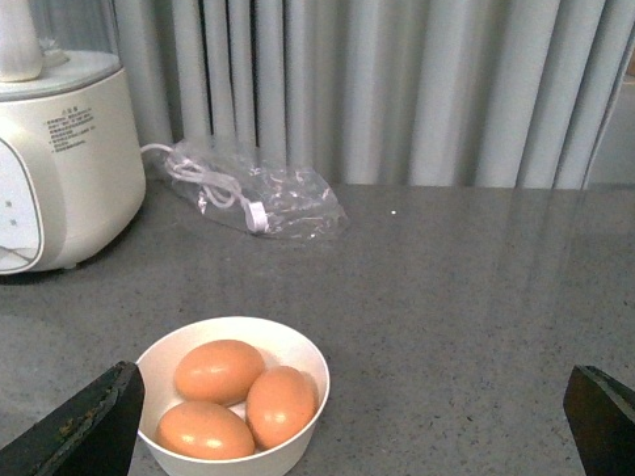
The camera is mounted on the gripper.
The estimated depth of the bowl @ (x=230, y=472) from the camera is 26 centimetres.
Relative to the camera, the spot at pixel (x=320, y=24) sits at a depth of 61 centimetres.
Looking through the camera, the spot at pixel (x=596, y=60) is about 62 centimetres away.
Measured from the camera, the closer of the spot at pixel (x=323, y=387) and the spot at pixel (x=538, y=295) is the spot at pixel (x=323, y=387).
